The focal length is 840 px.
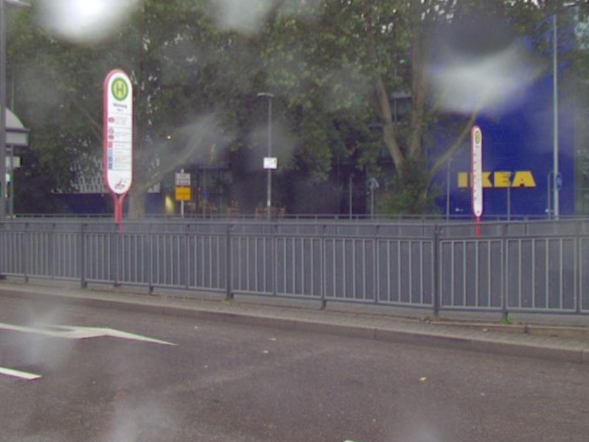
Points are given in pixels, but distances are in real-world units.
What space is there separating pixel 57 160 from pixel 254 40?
1874 cm

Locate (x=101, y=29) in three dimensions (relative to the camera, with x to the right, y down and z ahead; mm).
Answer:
(-9149, -8785, 38747)

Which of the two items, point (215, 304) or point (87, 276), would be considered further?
point (87, 276)

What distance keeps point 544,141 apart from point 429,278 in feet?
172

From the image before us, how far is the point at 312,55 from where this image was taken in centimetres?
3124

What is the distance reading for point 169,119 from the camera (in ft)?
141

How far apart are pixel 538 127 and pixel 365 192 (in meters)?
14.6

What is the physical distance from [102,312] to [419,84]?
90.4 feet

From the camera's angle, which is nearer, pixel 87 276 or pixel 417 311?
pixel 417 311

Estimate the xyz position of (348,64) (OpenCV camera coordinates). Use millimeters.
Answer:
(1944, -5636, 30957)

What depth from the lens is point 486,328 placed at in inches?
324

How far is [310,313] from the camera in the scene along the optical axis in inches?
371

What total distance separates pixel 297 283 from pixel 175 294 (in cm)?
225

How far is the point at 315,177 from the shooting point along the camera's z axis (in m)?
49.4

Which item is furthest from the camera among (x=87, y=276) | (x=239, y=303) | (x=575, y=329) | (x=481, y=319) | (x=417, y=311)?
(x=87, y=276)

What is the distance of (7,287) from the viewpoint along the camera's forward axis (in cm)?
1266

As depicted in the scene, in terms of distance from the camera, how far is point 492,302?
8.36m

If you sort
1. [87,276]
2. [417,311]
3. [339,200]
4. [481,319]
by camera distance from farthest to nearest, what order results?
[339,200] > [87,276] > [417,311] > [481,319]

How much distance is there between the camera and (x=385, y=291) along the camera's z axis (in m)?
9.07

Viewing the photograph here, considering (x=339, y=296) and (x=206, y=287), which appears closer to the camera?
(x=339, y=296)

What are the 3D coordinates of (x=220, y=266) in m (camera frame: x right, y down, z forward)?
(-0.94, 0.55, 10.47)

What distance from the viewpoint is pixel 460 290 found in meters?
8.59

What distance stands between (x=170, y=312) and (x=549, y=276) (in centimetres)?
444
